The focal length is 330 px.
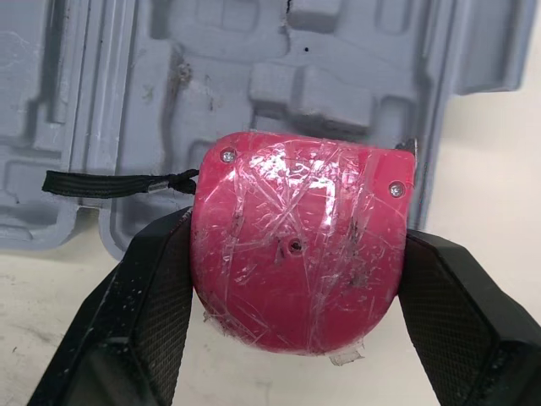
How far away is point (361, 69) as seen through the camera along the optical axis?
12.7 cm

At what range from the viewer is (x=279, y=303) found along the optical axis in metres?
0.084

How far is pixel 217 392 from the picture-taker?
0.146m

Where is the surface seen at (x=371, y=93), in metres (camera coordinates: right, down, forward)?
(0.038, -0.043, 0.124)

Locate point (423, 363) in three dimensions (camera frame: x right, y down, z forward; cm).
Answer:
(3.8, 3.9, 8.2)

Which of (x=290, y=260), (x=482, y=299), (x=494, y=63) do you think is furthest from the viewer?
(x=494, y=63)

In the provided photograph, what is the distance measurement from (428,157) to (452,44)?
0.041 metres

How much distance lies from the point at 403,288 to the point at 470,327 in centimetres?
2.9

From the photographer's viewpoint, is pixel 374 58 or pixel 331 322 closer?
pixel 331 322

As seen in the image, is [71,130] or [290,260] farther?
[71,130]

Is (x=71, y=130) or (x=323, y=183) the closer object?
(x=323, y=183)

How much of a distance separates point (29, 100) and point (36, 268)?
69 mm

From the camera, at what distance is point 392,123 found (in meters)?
0.129

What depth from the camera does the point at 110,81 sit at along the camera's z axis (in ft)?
0.389

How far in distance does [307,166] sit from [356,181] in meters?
0.013

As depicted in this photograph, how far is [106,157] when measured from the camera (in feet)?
0.395

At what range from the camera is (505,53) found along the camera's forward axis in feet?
0.351

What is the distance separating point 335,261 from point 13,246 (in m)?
0.115

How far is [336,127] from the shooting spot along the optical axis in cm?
12.8

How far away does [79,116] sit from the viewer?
11.7 centimetres

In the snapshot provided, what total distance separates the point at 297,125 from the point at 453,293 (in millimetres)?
85

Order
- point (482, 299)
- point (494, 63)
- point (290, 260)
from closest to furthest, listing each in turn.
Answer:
1. point (482, 299)
2. point (290, 260)
3. point (494, 63)

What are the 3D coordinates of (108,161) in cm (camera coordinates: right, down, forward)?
(-5.9, -1.7, 12.1)
